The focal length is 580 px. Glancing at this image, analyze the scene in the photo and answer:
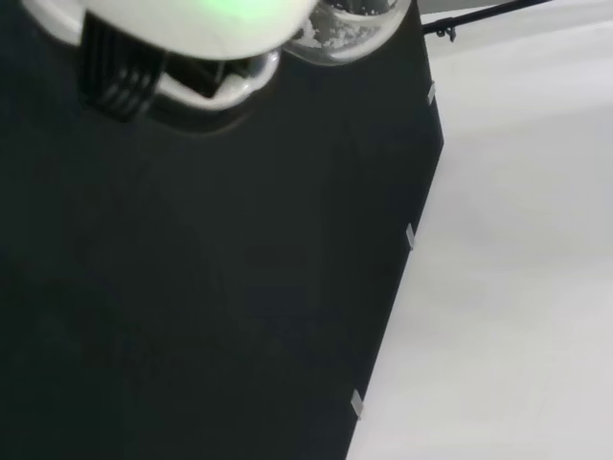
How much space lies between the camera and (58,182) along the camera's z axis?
0.344 meters

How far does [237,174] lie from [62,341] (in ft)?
0.682

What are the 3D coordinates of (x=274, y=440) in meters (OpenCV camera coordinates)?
(-0.034, 0.208, 0.583)

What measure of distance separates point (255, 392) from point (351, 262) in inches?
9.47

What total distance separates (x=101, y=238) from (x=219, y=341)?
0.159m

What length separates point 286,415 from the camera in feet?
1.977

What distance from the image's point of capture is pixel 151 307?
41.8cm

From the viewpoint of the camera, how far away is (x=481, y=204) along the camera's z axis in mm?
939

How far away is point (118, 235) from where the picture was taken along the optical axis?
38.6 centimetres

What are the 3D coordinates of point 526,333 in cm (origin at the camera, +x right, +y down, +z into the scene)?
(28.2, 13.4, 76.7)

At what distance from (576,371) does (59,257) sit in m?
0.612

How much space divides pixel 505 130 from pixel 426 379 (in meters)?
0.486

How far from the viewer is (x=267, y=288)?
557mm

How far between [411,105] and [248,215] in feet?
1.592

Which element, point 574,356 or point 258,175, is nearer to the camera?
point 258,175

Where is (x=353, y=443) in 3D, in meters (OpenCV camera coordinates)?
(0.058, 0.274, 0.757)

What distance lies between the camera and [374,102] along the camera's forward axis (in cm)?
78.3

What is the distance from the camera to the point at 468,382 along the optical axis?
0.752 m

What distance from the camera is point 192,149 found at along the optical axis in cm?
45.0

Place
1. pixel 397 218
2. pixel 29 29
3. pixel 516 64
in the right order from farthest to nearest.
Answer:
pixel 516 64
pixel 397 218
pixel 29 29

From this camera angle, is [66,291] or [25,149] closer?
[25,149]

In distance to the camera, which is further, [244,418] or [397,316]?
[397,316]

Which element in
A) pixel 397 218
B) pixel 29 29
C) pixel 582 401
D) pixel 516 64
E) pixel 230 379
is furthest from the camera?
pixel 516 64
